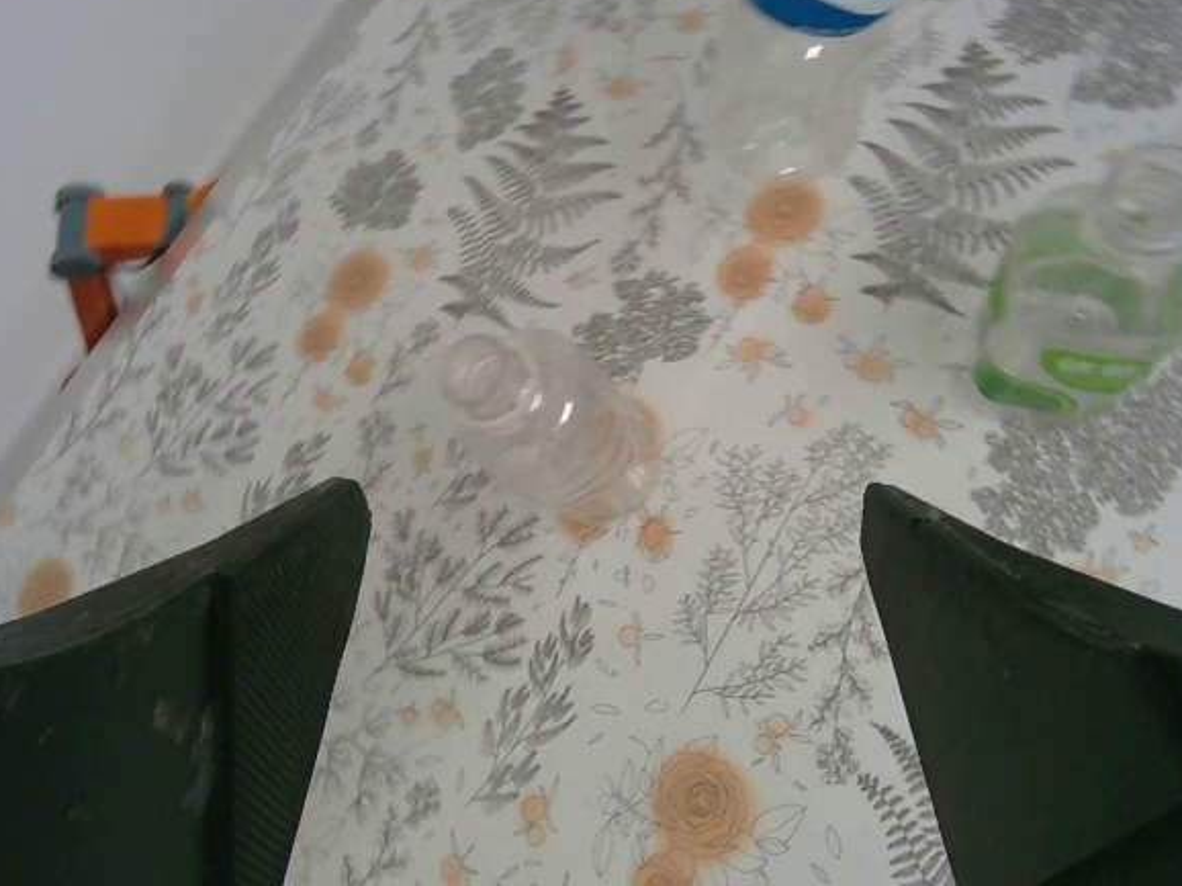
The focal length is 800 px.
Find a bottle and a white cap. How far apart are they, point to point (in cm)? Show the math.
Bottle: at (1099, 283), depth ≈ 24.6 cm
White cap: at (481, 379), depth ≈ 26.4 cm
Difference across the image ≈ 19.6 cm
Depth difference = 26.4 - 24.6 = 1.8 cm
Distance = √(difference across the image² + depth difference²) = √(19.6² + 1.8²) = 19.7 cm
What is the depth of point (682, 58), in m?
0.469
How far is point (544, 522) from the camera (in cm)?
40.7
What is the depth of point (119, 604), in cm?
8.9
